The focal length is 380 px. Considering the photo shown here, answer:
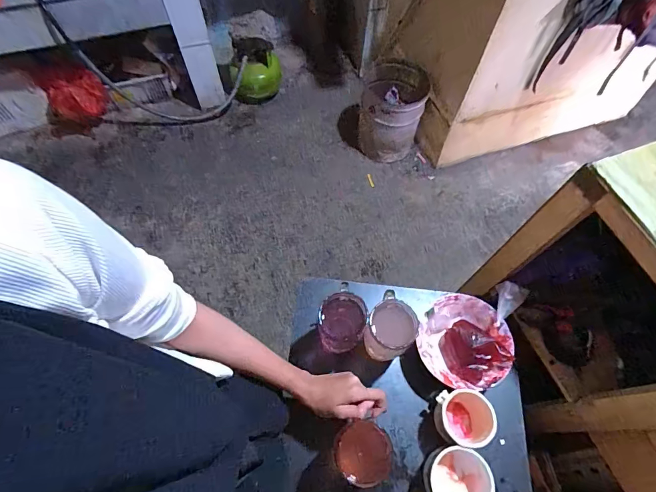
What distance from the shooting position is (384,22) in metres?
1.80

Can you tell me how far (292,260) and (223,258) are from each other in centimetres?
27.1

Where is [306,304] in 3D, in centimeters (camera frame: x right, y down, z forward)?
(-8.0, 22.1, 143.1)

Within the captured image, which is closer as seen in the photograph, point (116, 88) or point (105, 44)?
point (105, 44)

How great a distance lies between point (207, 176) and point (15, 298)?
5.148 ft

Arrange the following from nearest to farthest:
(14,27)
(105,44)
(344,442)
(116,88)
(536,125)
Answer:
(344,442)
(14,27)
(105,44)
(116,88)
(536,125)

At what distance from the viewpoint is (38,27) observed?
1291mm

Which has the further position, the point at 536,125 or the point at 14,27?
the point at 536,125

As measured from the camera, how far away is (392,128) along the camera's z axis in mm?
1567

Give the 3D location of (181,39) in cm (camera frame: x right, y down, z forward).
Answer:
(-57.3, -80.7, 146.9)

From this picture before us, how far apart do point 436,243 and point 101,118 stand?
1506 millimetres

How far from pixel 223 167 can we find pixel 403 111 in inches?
32.04

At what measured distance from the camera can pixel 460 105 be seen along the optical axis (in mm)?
1522

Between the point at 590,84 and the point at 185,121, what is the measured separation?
5.910 feet

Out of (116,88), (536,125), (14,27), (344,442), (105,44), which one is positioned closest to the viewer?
(344,442)

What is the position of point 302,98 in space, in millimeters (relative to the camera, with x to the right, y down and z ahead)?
(-122, -714, 1809)

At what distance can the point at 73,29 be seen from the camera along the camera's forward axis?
4.406ft

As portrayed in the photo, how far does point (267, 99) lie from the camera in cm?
177.8

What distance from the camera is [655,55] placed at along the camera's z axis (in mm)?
1499

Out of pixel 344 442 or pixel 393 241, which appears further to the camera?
pixel 393 241

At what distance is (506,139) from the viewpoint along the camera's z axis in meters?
1.80

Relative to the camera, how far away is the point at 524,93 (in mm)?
1529

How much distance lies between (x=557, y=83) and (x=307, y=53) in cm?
119.0
